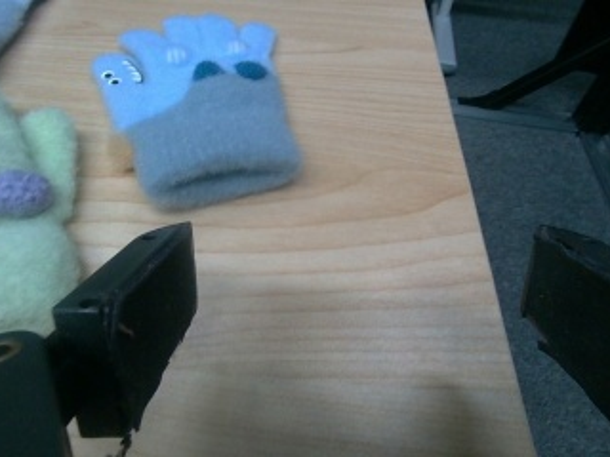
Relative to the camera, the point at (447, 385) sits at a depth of 4 in.
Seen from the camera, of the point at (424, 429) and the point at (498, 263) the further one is the point at (498, 263).
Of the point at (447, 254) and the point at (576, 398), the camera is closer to the point at (447, 254).
